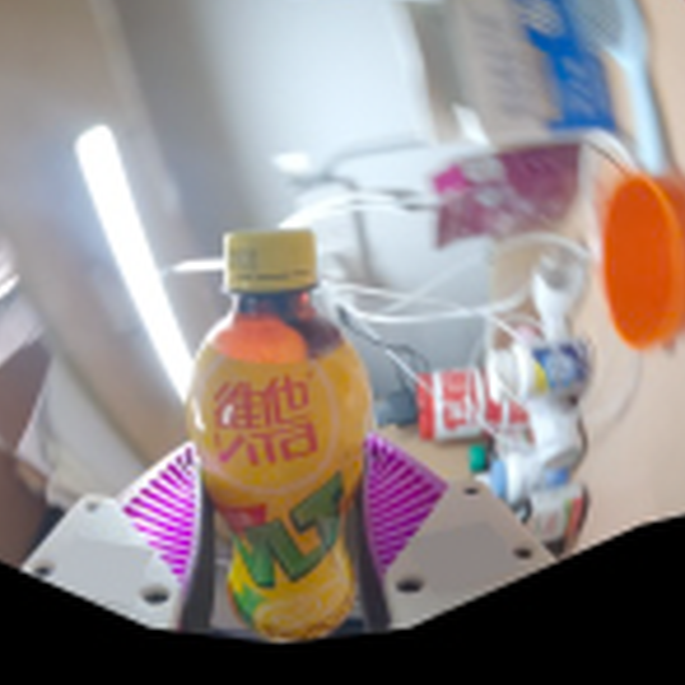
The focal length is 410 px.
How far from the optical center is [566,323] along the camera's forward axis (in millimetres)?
411

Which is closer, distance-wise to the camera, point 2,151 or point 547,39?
point 2,151

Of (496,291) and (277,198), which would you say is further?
(277,198)

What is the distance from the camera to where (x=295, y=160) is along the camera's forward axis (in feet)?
1.74

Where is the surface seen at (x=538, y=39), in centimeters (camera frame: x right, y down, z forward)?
(15.7, -20.7, 20.8)

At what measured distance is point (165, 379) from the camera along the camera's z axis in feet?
1.38

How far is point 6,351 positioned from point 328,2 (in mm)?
567

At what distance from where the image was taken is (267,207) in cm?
58.1

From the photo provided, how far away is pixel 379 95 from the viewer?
0.46 meters

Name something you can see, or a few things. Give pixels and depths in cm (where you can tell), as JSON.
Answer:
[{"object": "long ceiling light", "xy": [114, 239], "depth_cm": 27.2}, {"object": "orange cup", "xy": [678, 249]}]

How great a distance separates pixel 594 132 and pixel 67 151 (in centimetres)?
43.0

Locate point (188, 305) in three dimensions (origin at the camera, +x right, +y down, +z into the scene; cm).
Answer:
(-20.3, -4.6, 51.1)

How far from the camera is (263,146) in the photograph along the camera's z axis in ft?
1.69

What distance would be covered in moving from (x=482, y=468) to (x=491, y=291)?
24.0 centimetres

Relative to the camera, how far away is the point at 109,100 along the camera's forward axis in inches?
11.97

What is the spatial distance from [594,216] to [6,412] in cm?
82.7

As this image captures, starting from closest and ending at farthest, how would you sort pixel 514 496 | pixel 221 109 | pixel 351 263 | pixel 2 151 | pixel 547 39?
pixel 2 151 → pixel 547 39 → pixel 514 496 → pixel 221 109 → pixel 351 263

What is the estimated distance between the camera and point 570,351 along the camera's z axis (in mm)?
371
